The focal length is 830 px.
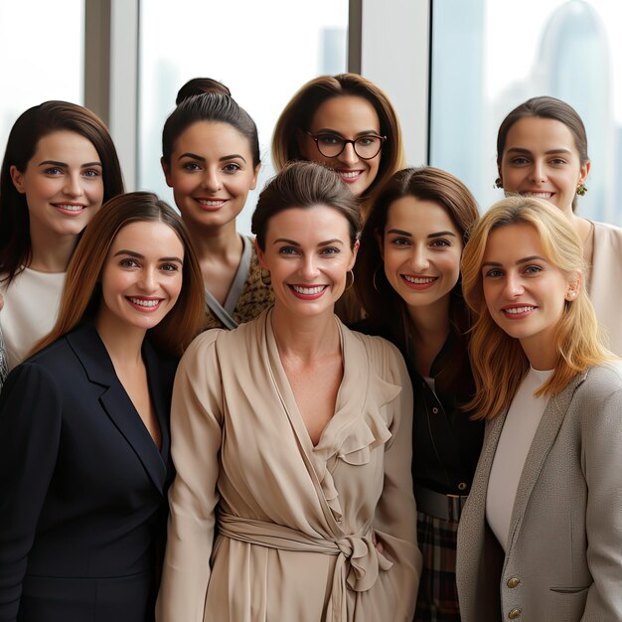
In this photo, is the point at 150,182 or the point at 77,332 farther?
the point at 150,182

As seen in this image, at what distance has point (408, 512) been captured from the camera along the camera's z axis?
7.36 feet

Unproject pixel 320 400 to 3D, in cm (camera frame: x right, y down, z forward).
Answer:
(2, 24, 218)

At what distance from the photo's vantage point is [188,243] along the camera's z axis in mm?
2236

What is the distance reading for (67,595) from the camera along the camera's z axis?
1990mm

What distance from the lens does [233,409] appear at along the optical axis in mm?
2080

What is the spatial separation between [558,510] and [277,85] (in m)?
2.45

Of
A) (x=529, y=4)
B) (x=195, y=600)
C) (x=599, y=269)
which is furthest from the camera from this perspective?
(x=529, y=4)

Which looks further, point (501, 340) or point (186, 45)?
point (186, 45)

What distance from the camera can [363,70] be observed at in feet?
10.8

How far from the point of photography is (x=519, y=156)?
2580 millimetres

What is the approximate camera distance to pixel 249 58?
381 centimetres

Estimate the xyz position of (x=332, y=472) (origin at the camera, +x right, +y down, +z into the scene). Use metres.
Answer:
(0.05, 0.41, 2.10)

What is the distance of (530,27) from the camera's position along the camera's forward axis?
3.20 metres

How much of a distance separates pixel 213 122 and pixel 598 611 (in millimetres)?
1714

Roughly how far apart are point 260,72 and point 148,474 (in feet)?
7.54

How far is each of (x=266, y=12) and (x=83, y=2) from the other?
0.90 meters

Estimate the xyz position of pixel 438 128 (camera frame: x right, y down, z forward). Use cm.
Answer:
(53, -76, 344)

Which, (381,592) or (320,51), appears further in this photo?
(320,51)

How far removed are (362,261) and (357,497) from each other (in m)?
0.75

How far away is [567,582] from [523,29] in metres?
2.15

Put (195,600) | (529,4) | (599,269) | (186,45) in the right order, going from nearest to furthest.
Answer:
(195,600) → (599,269) → (529,4) → (186,45)

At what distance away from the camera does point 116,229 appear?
2.13 metres
